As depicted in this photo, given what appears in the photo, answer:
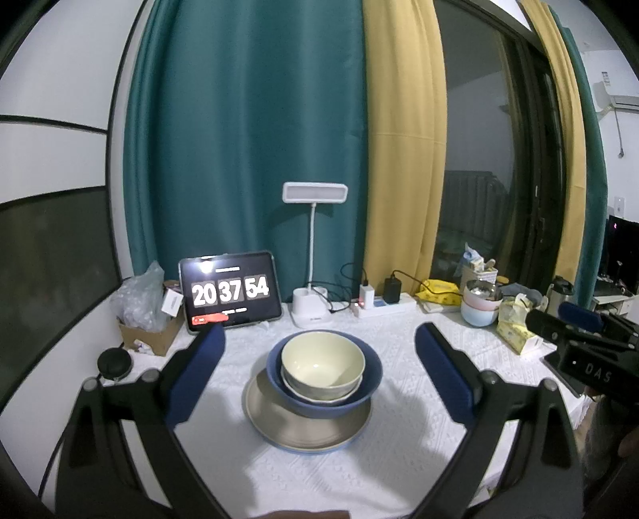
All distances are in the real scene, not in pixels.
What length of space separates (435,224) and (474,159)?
0.831 meters

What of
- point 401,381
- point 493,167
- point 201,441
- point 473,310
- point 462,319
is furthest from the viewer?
point 493,167

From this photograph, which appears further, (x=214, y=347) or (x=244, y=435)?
(x=244, y=435)

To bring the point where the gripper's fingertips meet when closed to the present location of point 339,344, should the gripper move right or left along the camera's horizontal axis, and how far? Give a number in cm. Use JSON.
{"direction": "right", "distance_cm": 3.4}

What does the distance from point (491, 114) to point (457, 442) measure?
5.045 ft

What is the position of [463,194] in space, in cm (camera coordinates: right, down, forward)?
(81.3, -35.6, 116.9)

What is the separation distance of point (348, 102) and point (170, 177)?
1.661 feet

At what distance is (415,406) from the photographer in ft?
1.122

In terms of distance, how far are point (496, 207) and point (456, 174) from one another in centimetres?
36.0

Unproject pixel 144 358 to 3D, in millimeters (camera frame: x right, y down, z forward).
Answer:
(-377, 220, 400)

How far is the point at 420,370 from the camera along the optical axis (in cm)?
42.9

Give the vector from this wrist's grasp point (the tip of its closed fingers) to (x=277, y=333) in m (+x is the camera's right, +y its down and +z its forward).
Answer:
(-0.095, 0.147, 0.428)

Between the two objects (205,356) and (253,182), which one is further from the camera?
(253,182)

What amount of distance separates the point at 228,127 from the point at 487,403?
0.670 meters

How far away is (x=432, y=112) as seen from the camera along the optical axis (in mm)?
515

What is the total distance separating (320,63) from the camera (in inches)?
19.54

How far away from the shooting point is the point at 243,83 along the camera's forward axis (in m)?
0.495

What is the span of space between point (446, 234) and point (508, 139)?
74.8 centimetres

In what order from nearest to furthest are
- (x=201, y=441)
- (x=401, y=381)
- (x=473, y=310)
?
(x=201, y=441), (x=401, y=381), (x=473, y=310)

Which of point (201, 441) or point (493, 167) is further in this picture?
point (493, 167)

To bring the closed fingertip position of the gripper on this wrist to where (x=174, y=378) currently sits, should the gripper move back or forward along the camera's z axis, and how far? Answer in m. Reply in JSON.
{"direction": "back", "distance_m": 0.066}

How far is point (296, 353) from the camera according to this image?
0.350 metres

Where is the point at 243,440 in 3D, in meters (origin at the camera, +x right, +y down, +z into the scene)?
(-0.110, 0.268, 0.274)

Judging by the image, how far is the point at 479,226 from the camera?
1224 millimetres

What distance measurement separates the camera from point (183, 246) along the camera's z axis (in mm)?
596

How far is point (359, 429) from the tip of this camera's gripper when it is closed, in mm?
271

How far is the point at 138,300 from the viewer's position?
0.393 m
